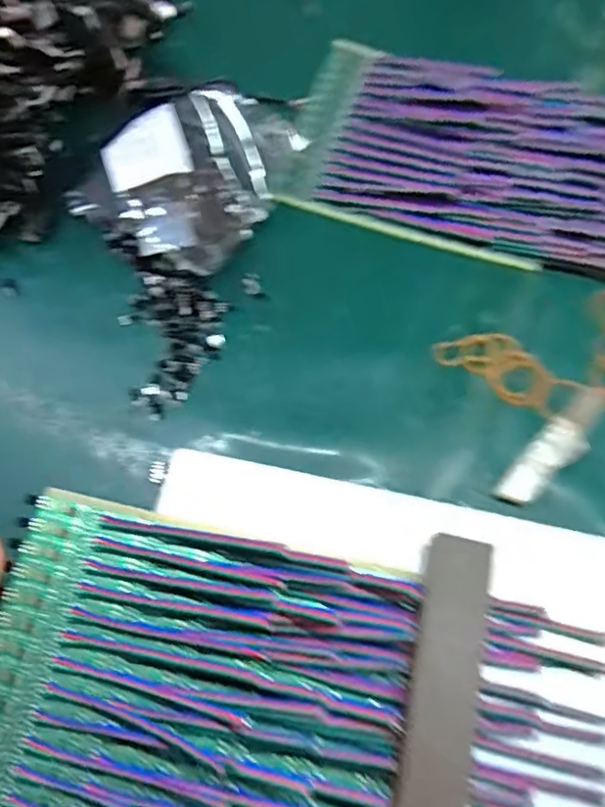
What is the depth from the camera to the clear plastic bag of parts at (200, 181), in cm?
41.8
